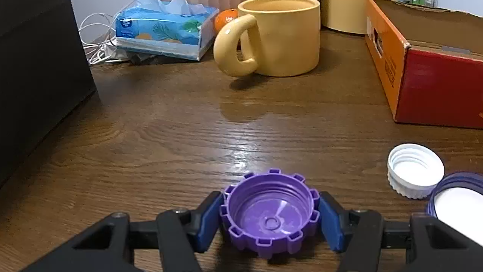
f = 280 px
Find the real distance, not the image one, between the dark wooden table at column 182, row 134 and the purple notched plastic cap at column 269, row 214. 127 mm.
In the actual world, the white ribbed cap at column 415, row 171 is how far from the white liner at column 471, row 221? 55 mm.
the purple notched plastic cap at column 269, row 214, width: 49 mm.
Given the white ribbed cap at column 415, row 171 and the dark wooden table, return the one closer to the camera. The white ribbed cap.
